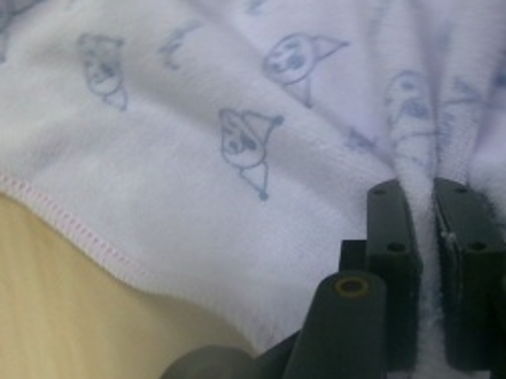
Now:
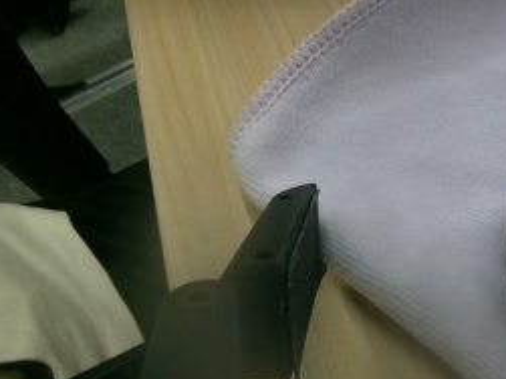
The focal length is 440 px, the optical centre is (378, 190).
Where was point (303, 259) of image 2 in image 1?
on the gripper
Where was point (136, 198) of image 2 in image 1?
out of view
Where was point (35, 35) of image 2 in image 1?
out of view
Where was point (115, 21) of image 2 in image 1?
out of view
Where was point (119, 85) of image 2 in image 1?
out of view
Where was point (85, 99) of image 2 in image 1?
out of view
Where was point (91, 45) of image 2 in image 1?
out of view
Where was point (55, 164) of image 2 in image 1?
out of view
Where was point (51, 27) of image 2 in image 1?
out of view
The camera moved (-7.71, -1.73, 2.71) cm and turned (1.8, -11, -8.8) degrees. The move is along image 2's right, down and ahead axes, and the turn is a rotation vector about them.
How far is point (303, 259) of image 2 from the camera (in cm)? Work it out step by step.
In image 1: it moves with the camera, so can't triangulate
Depth: about 8.1 cm
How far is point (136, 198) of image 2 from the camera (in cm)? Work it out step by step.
In image 1: out of view, so can't triangulate
Depth: about 25.6 cm
